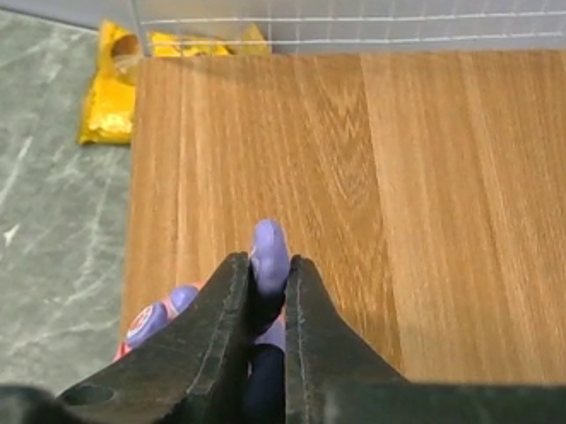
Quick one: depth of pixel (117, 376)? Roughly is fine. about 8 cm
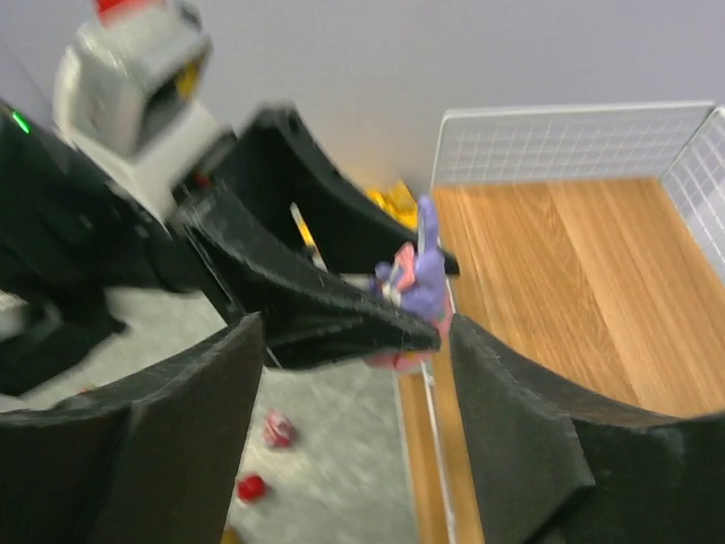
Quick one: depth of pixel (520, 124)? Roughly is fine. about 31 cm
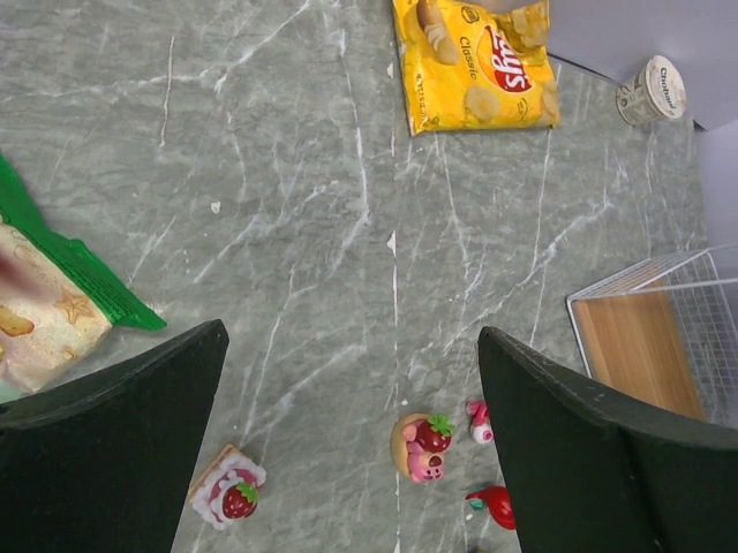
Quick one: depth of pixel (323, 442)? Roughly is fine. about 41 cm
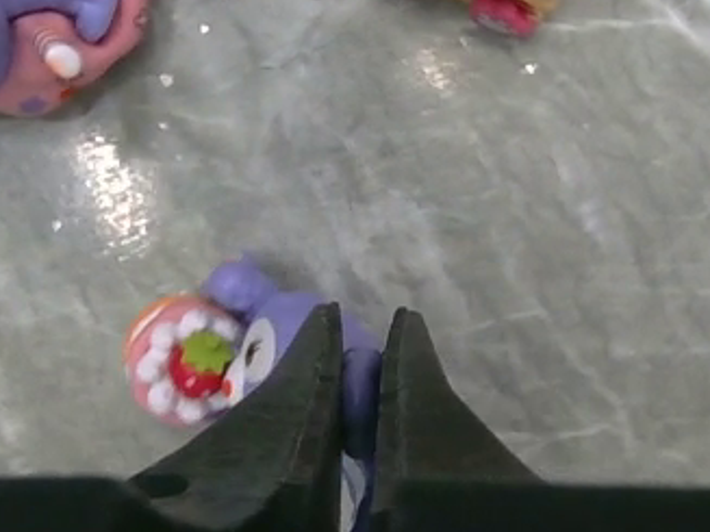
Quick one: depth of pixel (163, 487)? Roughly is fine. about 7 cm
